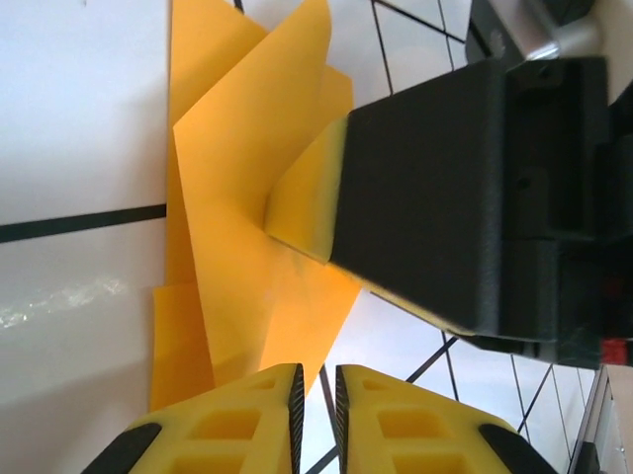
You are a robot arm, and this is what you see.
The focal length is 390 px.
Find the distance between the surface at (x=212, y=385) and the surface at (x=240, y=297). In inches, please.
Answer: 1.1
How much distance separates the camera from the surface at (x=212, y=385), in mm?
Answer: 115
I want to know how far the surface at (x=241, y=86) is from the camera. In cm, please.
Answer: 13.1
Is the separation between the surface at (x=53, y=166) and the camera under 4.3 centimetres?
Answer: No.
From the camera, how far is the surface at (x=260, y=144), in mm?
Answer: 135
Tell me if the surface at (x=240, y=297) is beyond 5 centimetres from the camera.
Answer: Yes.
